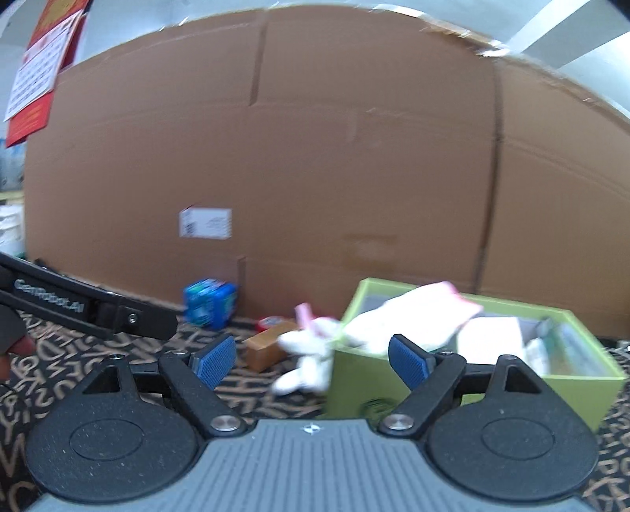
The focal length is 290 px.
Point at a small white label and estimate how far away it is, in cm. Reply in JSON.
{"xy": [205, 223], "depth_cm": 39.8}
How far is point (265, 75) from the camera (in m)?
0.335
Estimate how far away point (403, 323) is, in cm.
24.0
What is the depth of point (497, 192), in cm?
33.5
